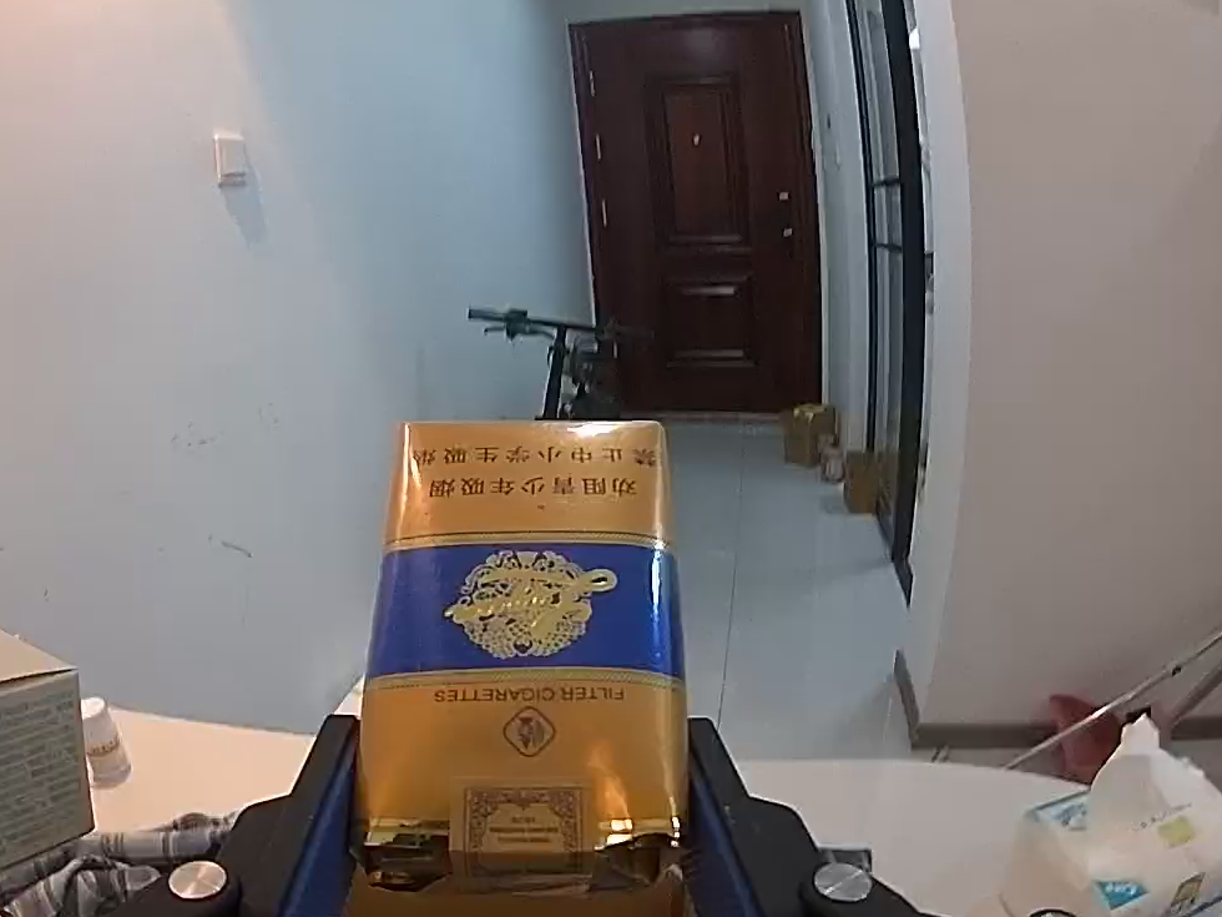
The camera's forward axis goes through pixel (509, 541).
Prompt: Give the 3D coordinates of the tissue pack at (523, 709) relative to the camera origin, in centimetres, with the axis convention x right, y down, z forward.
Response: (0.2, 2.4, 10.6)

